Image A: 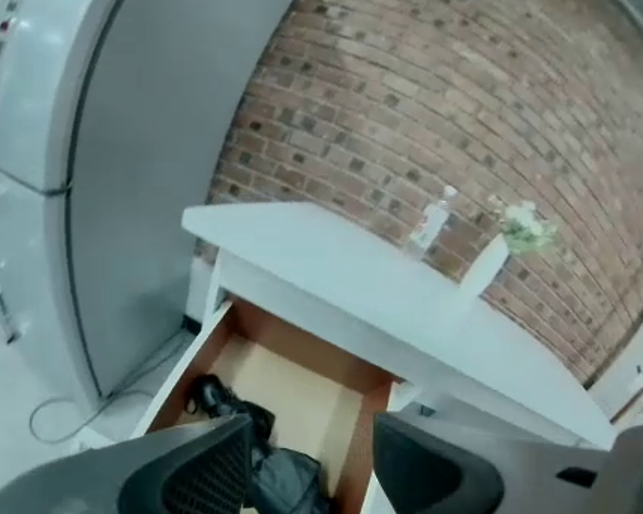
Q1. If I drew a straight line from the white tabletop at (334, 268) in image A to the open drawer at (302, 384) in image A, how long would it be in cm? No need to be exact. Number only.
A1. 23

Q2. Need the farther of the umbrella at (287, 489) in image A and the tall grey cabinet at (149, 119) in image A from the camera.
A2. tall grey cabinet

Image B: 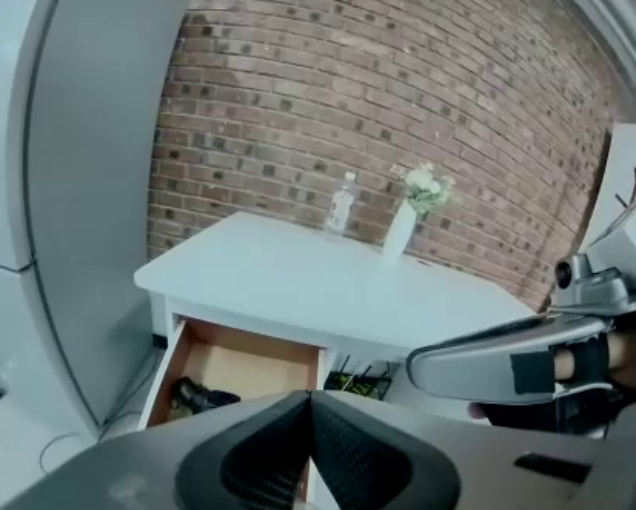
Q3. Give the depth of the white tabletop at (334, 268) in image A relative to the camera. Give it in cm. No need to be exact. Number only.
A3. 25

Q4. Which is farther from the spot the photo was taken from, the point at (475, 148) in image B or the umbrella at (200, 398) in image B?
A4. point at (475, 148) in image B

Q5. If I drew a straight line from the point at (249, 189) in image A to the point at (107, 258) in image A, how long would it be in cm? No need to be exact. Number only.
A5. 50

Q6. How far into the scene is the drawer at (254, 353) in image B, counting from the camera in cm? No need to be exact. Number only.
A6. 48

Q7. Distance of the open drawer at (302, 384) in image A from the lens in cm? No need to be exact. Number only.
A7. 34

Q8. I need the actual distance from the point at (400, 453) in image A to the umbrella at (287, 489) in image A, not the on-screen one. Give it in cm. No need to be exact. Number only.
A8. 24

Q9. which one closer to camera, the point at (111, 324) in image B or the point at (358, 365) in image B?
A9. point at (111, 324) in image B

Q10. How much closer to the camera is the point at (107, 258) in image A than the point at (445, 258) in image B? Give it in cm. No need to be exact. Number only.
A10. 57

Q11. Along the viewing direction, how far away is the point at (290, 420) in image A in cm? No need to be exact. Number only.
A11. 29

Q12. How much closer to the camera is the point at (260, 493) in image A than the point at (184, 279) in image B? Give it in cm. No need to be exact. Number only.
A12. 14

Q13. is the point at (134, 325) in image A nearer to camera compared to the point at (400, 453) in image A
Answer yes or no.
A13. no

